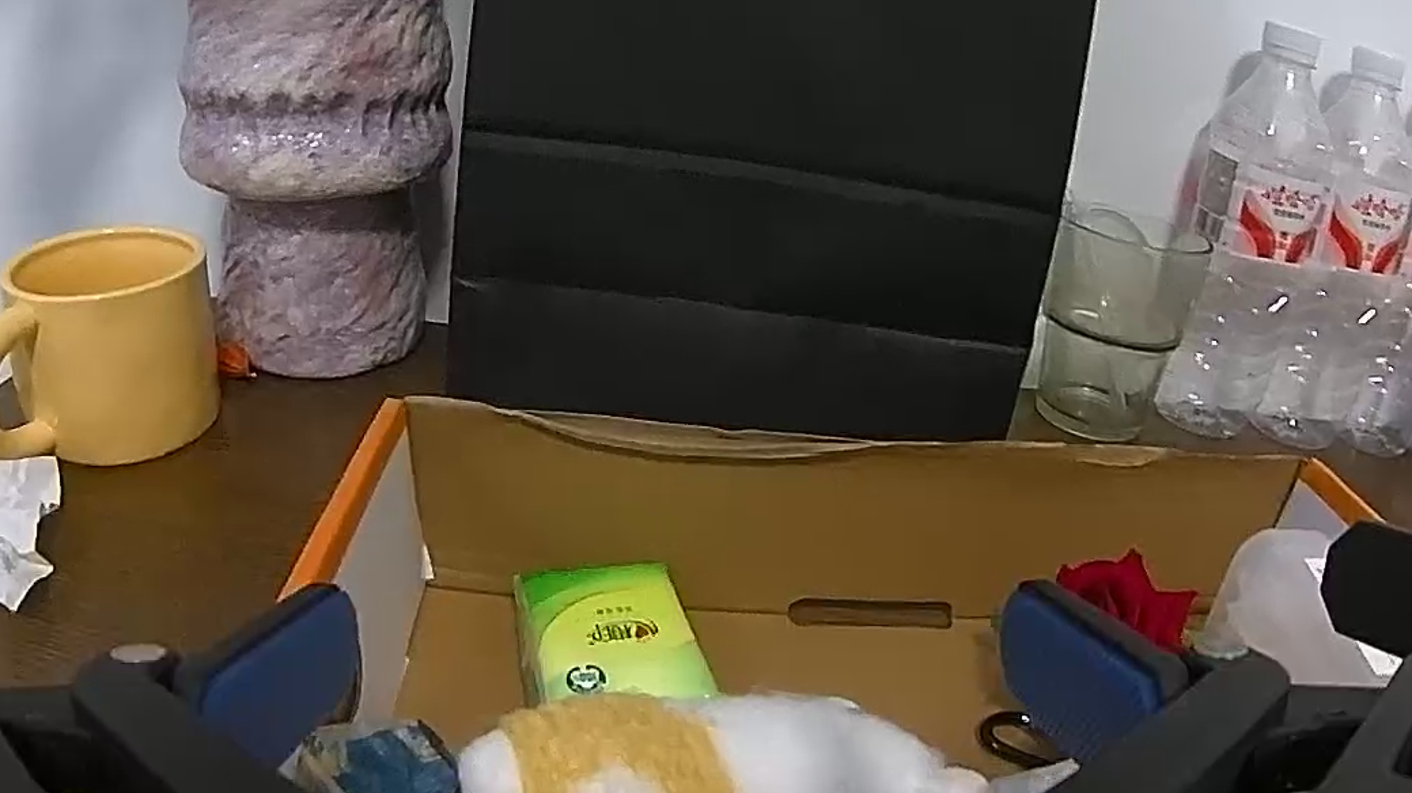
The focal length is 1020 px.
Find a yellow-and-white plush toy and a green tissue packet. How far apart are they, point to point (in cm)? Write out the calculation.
Yellow-and-white plush toy: at (701, 778), depth ≈ 19.8 cm
Green tissue packet: at (613, 636), depth ≈ 28.7 cm
Gap across the image ≈ 2.5 cm
Depth gap = 28.7 - 19.8 = 8.9 cm
Straight-line distance = √(gap across the image² + depth gap²) = √(2.5² + 8.9²) = 9.2 cm
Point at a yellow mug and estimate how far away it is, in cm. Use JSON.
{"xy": [103, 344], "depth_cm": 35.3}
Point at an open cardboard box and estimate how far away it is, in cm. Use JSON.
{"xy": [824, 507], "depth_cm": 32.2}
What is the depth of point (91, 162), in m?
0.547
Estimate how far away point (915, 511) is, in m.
0.324
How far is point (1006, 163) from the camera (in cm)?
39.5
